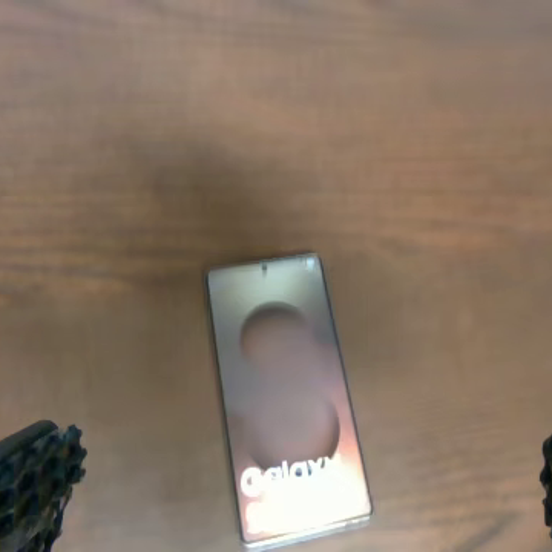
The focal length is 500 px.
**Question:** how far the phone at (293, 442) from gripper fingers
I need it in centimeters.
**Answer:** roughly 20.7 cm

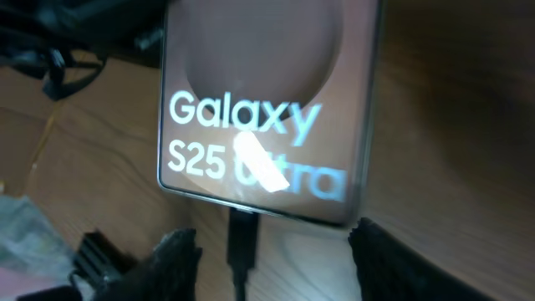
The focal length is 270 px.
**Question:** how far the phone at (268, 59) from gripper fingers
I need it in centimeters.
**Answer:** roughly 6.4 cm

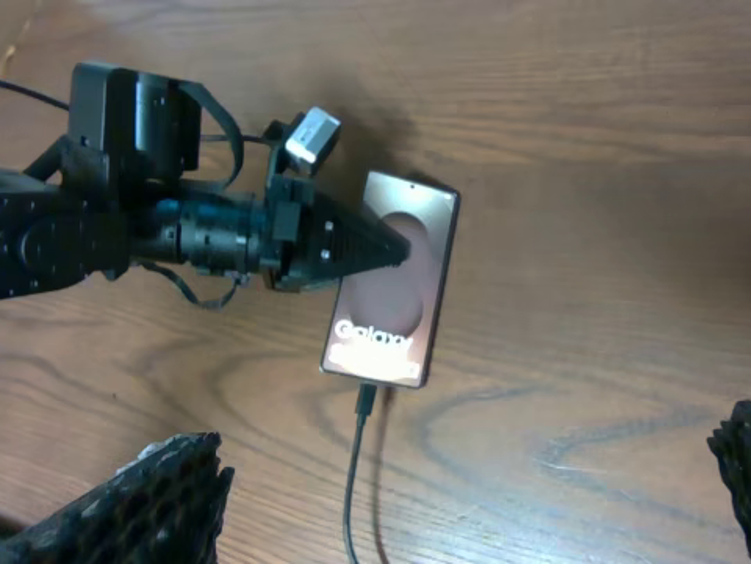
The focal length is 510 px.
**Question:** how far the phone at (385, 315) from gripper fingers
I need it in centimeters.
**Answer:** roughly 30.9 cm

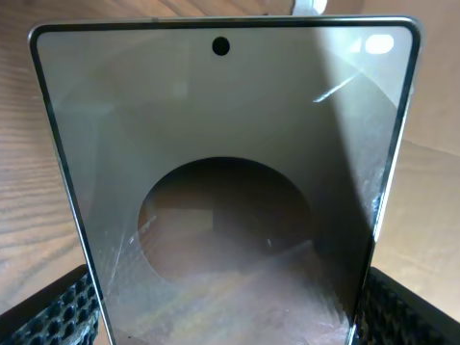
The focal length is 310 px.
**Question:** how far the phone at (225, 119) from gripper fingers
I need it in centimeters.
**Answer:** roughly 5.2 cm

